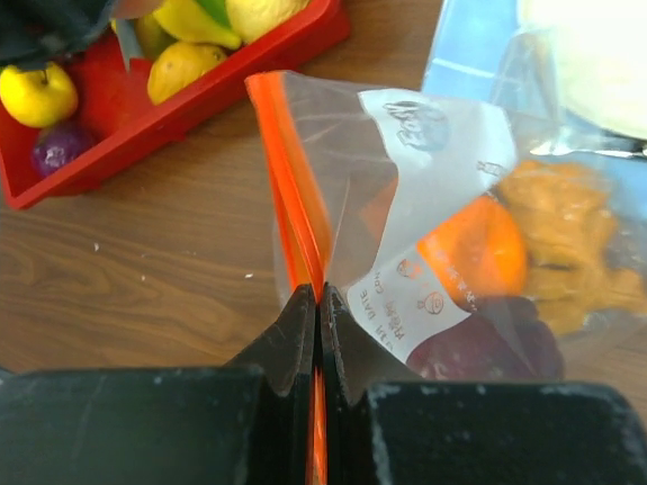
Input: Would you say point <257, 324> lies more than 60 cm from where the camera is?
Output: no
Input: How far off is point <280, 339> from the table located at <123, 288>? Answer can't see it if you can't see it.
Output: The table located at <123, 288> and point <280, 339> sit about 49.8 cm from each other.
